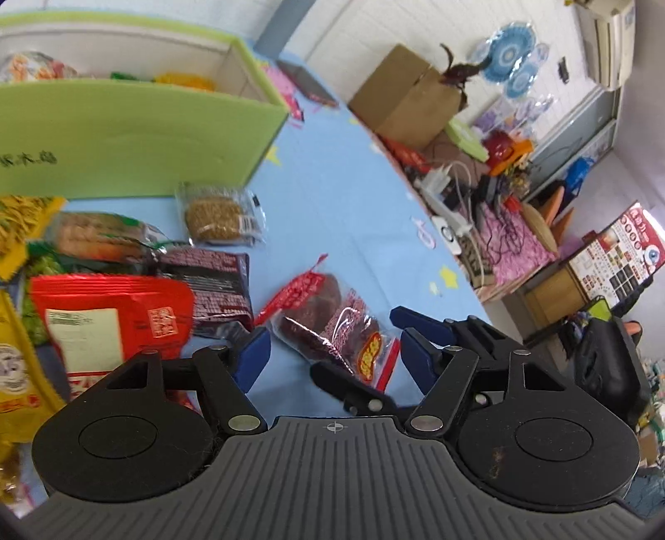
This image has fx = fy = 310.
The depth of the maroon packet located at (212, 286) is 16.3cm.
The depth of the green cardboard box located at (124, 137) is 14.3cm.
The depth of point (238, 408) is 6.6cm.
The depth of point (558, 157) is 205.1cm.
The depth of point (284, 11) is 45.8cm.
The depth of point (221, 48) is 25.3cm.
